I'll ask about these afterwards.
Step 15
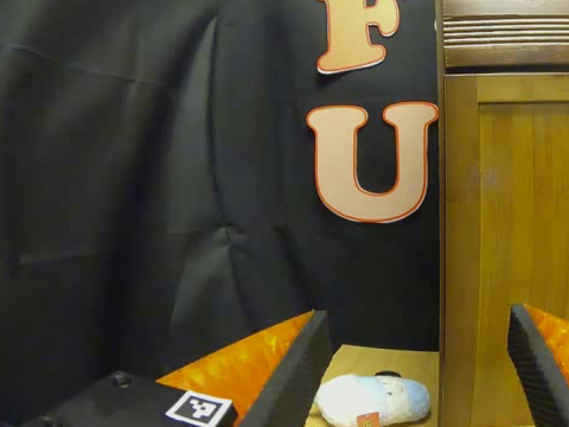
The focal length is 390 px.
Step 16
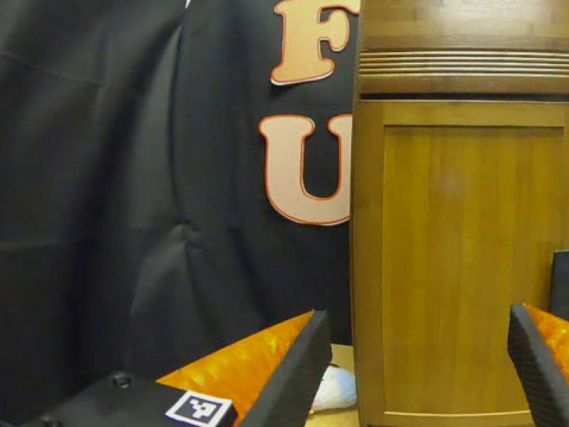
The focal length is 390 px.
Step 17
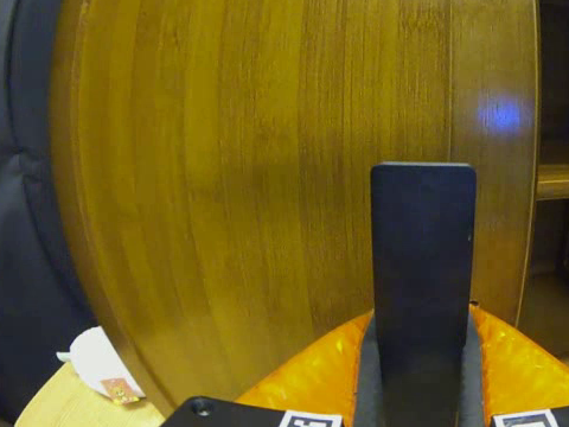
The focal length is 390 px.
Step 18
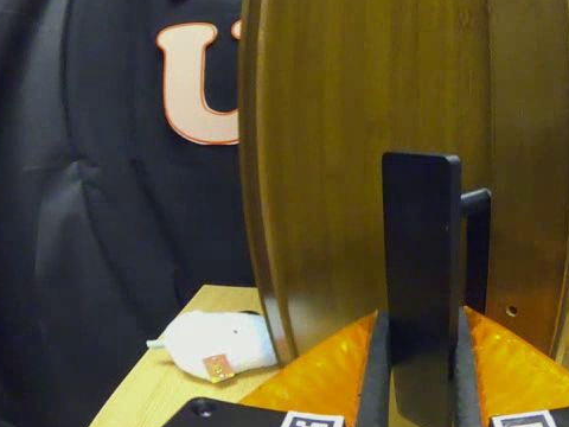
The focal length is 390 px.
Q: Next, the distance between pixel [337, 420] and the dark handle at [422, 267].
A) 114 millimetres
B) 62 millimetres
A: B) 62 millimetres
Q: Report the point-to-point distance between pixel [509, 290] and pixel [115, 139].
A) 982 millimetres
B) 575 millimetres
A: A) 982 millimetres
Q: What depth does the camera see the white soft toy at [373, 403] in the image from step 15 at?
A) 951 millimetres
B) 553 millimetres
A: B) 553 millimetres
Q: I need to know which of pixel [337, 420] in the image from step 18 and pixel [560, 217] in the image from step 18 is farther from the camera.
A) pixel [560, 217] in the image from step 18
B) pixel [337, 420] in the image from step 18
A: A) pixel [560, 217] in the image from step 18
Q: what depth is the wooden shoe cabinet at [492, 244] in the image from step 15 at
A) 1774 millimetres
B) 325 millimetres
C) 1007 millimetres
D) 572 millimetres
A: B) 325 millimetres
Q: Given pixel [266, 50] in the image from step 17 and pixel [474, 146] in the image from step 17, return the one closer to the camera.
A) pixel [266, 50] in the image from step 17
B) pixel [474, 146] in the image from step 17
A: B) pixel [474, 146] in the image from step 17
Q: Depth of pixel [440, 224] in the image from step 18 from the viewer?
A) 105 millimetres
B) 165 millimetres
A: A) 105 millimetres
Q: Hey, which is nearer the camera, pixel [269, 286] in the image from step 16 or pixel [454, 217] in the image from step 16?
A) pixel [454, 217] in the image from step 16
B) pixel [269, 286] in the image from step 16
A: A) pixel [454, 217] in the image from step 16
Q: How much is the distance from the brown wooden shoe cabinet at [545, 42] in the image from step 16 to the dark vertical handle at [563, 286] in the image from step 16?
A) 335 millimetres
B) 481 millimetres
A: A) 335 millimetres
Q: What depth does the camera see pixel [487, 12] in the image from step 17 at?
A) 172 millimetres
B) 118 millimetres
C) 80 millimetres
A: B) 118 millimetres
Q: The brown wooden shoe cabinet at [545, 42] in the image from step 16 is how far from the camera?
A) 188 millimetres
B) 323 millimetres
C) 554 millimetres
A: B) 323 millimetres
